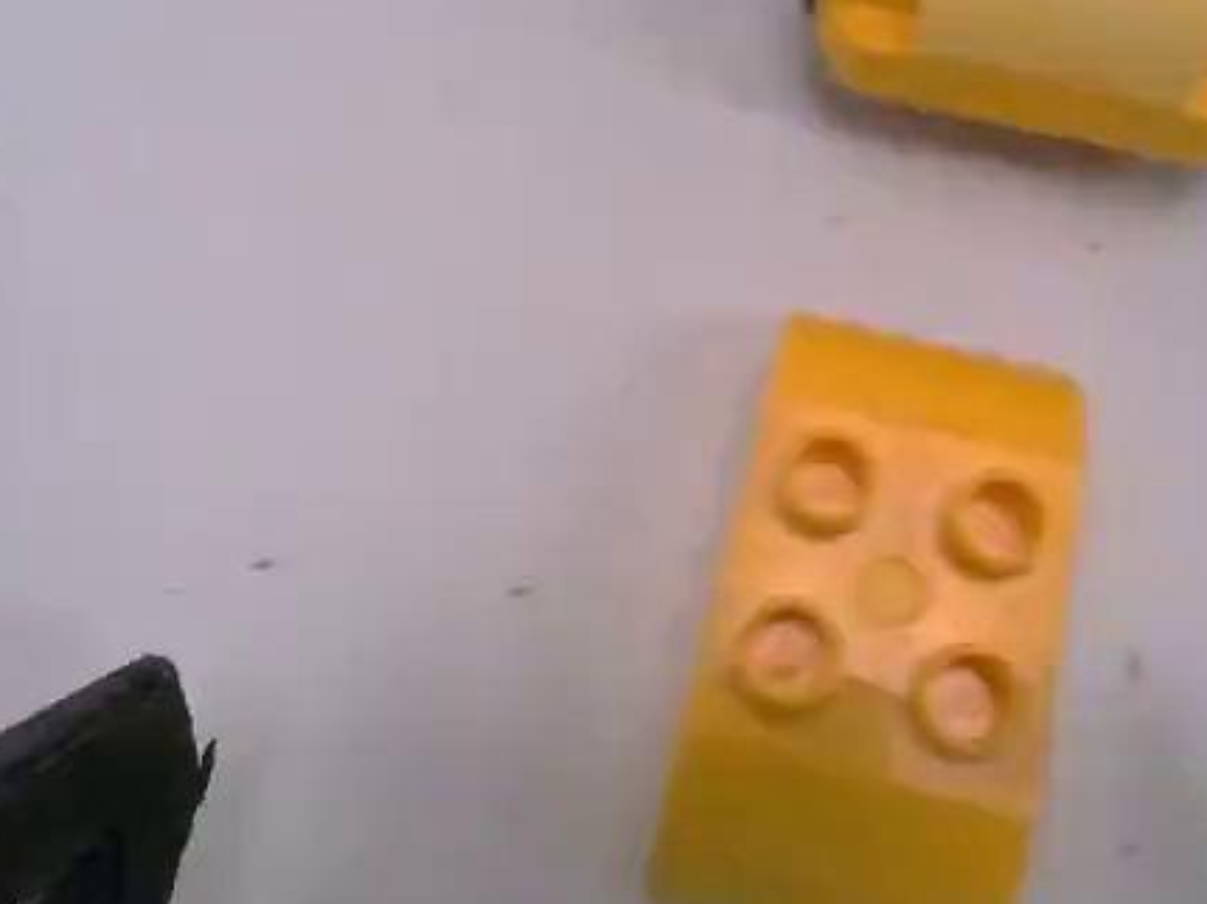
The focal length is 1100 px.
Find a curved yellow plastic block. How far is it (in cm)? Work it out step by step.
Location: (891, 689)
Opposite edges: (712, 608), (1053, 691)
Span in pixels = sqrt((1053 - 712)^2 + (691 - 608)^2) = 351 px
Actual span ≈ 3.1 cm
Depth = focal length * actual span / span in pixels = 1100 * 3.1 / 351 = 9.7 cm
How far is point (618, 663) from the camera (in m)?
0.117
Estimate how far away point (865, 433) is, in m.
0.103
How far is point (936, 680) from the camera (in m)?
0.095
